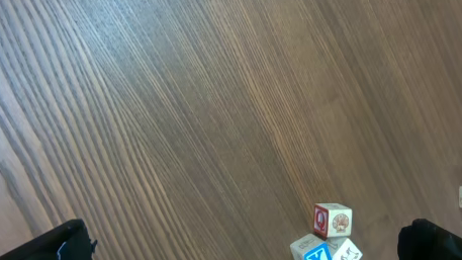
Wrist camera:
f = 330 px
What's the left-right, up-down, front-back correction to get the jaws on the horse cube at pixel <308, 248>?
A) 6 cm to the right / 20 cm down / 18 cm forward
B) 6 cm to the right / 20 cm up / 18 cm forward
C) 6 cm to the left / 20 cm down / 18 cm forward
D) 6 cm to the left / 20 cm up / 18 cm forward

A

